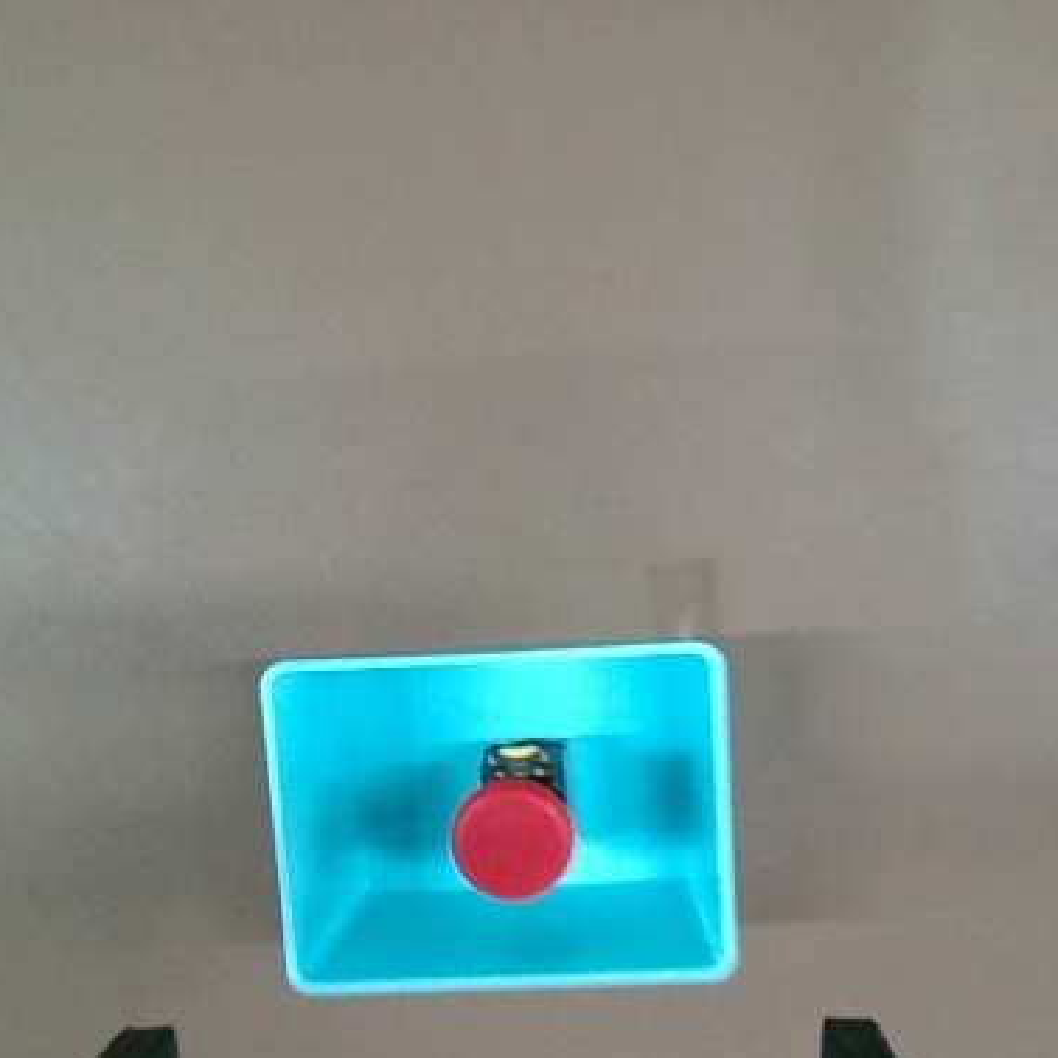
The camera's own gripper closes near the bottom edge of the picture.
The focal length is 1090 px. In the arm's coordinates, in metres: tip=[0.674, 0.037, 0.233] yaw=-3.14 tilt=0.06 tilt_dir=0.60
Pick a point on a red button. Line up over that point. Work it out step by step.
Red button: at (514, 829)
Where the gripper would land: (582, 724)
Error right in the picture: about -0.017 m
Error up in the picture: about -0.017 m
Picture right, in the arm's axes = (cos(yaw), sin(yaw)) = (cos(-3.14), sin(-3.14)) = (-1.000, -0.002)
Picture up, in the arm's axes = (-sin(yaw), cos(yaw)) = (0.002, -1.000)
Move = error right * picture right + error up * picture up = -0.017 * (-1.000, -0.002) + (-0.017) * (0.002, -1.000) = (0.017, 0.017) m
Target = tip + move = (0.674, 0.037) + (0.017, 0.017) = (0.691, 0.054) m
Distance to move = sqrt(0.017^2 + 0.017^2) = 0.024 m
Lined up before the move (within 0.02 m)? 0.024 >= 0.02, so no
